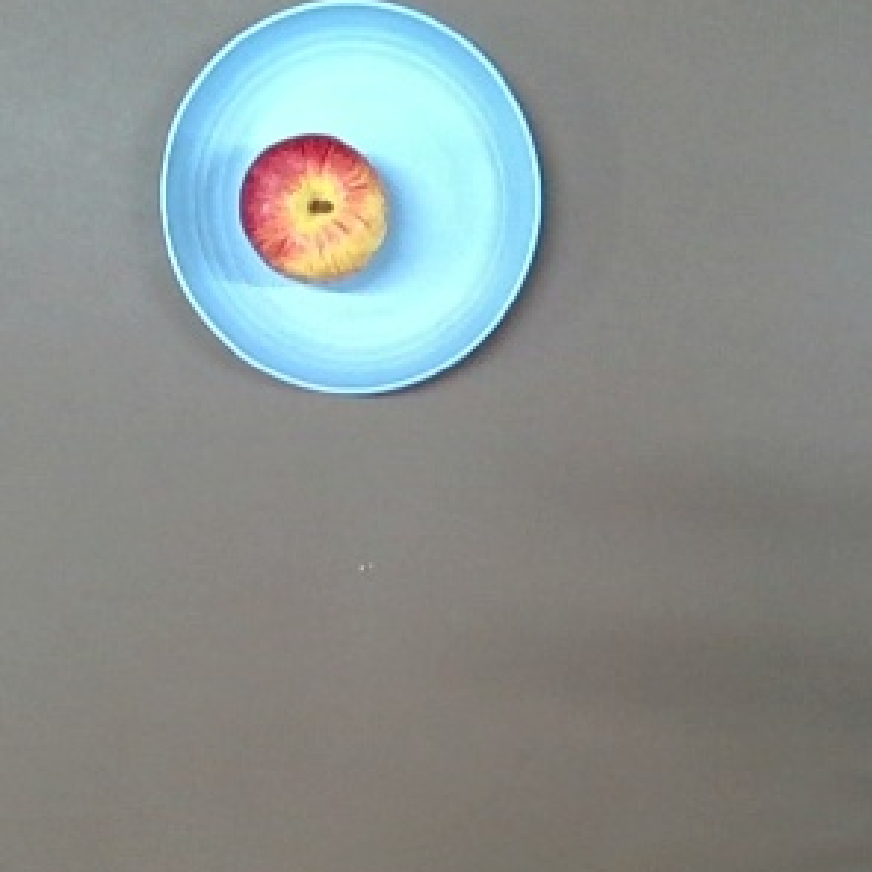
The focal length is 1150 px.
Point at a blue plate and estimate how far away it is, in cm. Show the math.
Pixel: (456, 302)
Opposite edges: (350, 1), (350, 394)
Size in pixels = 394 - 1 = 393 px
Physical size ~ 20.0 cm
Distance from the camera = focal length * physical size / size in pixels = 1150 * 20.0 / 393 = 58.5 cm
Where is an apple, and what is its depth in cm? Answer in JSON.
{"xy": [314, 208], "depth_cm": 56.0}
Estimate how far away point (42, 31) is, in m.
0.60
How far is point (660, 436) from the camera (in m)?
0.64
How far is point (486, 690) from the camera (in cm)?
67.6
